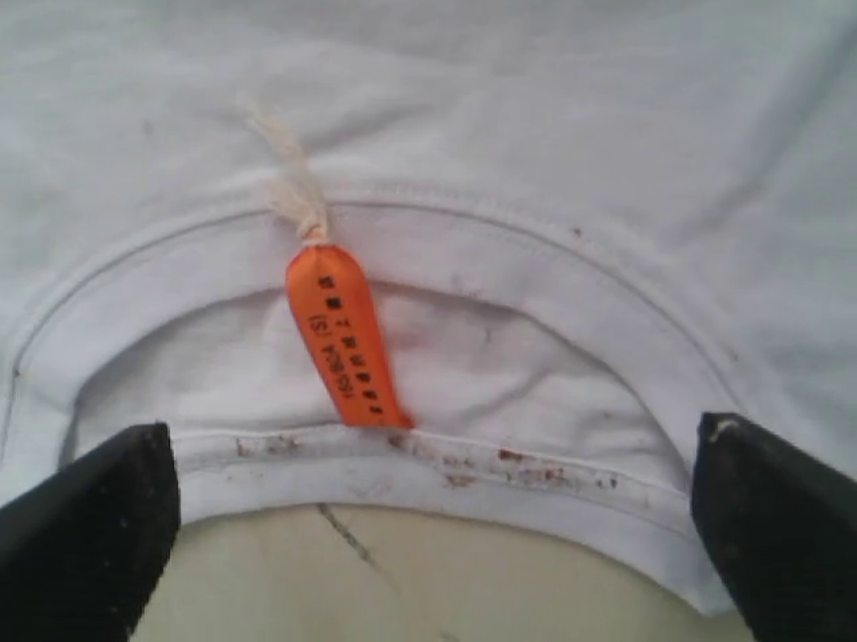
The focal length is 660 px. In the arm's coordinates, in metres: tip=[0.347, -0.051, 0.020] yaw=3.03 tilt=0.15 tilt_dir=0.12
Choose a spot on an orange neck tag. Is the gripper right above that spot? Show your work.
Orange neck tag: pixel (346, 336)
Spot straight below the gripper: (455, 369)
Gap right in the picture ~ -0.022 m
Gap up in the picture ~ 0.015 m
Picture right, in the arm's axes = (cos(yaw), sin(yaw)) = (cos(3.03), sin(3.03)) = (-0.994, 0.111)
Picture up, in the arm's axes = (-sin(yaw), cos(yaw)) = (-0.111, -0.994)
Move = gap right * picture right + gap up * picture up = -0.022 * (-0.994, 0.111) + 0.015 * (-0.111, -0.994) = (0.020, -0.017) m
Goal = tip + move = (0.347, -0.051) + (0.020, -0.017) = (0.367, -0.068) m
Length of the move = sqrt(0.020**2 + (-0.017)**2) = 0.026 m
Lined up (within 0.02 m)? 0.026 >= 0.02, so no
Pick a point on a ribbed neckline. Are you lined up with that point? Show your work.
Ribbed neckline: pixel (442, 462)
Spot straight below the gripper: (455, 369)
Gap right in the picture ~ -0.002 m
Gap up in the picture ~ -0.024 m
Picture right, in the arm's axes = (cos(yaw), sin(yaw)) = (cos(3.03), sin(3.03)) = (-0.994, 0.111)
Picture up, in the arm's axes = (-sin(yaw), cos(yaw)) = (-0.111, -0.994)
Move = gap right * picture right + gap up * picture up = -0.002 * (-0.994, 0.111) + (-0.024) * (-0.111, -0.994) = (0.005, 0.024) m
Goal = tip + move = (0.347, -0.051) + (0.005, 0.024) = (0.352, -0.027) m
Length of the move = sqrt(0.005**2 + 0.024**2) = 0.025 m
Lined up (within 0.02 m)? 0.025 >= 0.02, so no
